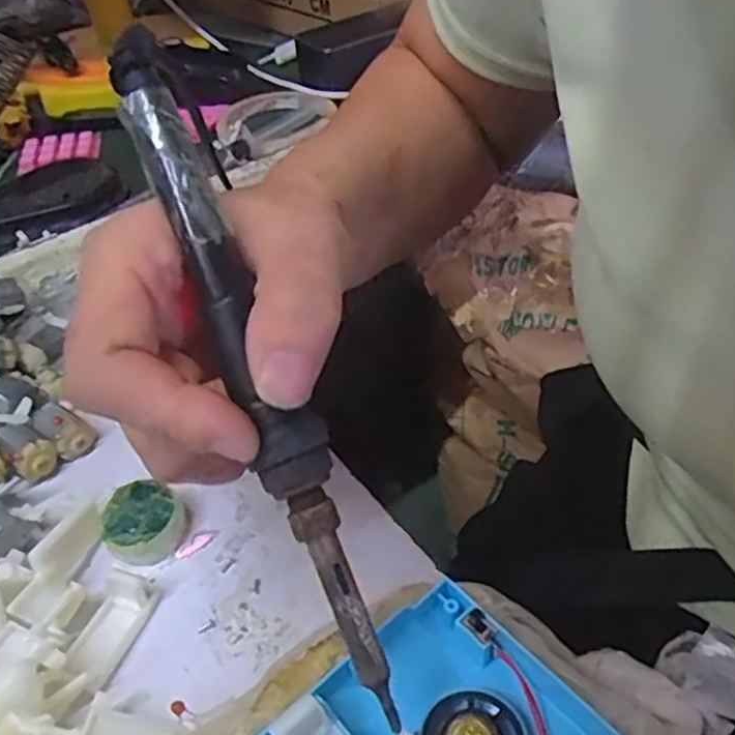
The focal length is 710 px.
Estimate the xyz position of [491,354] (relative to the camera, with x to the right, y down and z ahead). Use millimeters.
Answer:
(141, -15, 807)

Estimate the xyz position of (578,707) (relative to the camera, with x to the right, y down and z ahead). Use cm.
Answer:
(6.2, 10.0, 20.9)

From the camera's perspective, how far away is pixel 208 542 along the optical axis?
0.296 meters

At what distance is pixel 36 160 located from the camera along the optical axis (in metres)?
0.540

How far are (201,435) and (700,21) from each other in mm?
173

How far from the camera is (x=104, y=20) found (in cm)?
64.8

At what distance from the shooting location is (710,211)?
202 mm

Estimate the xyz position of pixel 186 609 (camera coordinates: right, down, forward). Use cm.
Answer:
(-7.0, 9.4, 27.5)

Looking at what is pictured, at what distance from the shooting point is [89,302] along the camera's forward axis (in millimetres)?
175

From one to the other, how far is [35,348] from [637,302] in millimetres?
295

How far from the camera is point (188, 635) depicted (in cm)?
26.8

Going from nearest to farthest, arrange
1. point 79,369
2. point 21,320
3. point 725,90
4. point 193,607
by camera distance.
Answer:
point 79,369 → point 725,90 → point 193,607 → point 21,320

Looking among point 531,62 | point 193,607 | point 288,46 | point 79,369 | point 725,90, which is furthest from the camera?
point 288,46

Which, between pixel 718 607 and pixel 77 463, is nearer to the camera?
pixel 718 607

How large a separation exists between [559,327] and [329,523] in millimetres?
759

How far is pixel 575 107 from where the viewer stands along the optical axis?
0.251 meters

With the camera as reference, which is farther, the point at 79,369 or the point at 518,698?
the point at 518,698

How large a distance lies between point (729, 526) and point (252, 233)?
0.206 m

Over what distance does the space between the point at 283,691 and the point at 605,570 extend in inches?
7.35

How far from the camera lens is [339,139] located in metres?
0.309

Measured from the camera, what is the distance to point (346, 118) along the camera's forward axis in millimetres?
340

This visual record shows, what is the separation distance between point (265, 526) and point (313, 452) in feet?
0.434

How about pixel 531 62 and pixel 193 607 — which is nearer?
pixel 193 607
